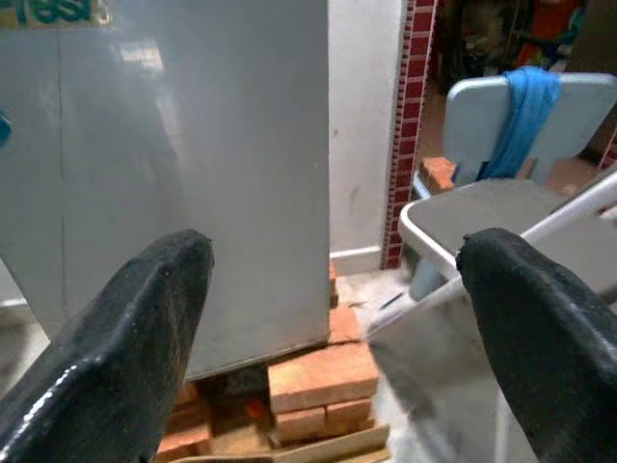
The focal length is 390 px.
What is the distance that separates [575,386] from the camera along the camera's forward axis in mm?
62

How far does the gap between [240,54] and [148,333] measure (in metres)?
0.437

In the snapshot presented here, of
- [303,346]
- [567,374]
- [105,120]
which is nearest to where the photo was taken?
[567,374]

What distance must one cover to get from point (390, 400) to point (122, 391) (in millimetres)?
926

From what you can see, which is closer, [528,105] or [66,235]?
[66,235]

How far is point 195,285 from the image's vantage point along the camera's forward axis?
0.291 ft

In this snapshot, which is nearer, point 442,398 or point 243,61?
point 243,61

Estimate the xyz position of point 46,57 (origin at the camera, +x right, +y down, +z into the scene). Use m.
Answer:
(-0.260, -0.169, 0.390)

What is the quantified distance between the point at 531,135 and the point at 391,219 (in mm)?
424

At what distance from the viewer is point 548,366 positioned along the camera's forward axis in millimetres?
68

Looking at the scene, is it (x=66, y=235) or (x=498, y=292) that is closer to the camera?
(x=498, y=292)

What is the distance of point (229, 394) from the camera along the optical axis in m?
0.893

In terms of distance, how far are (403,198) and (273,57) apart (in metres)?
0.726

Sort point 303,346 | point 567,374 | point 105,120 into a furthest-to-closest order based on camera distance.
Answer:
point 303,346, point 105,120, point 567,374

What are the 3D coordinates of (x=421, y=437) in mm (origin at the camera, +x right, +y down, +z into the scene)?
(243, 445, 817)

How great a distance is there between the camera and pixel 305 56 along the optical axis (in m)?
0.467

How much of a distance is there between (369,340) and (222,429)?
16.32 inches

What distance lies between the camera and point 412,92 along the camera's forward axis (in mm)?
949

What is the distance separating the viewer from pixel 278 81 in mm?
474

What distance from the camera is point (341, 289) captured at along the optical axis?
1.165m

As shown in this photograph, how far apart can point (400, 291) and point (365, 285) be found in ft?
0.340

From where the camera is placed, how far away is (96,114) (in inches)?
16.98

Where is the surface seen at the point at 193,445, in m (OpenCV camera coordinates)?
(-0.223, 0.431, 0.764)
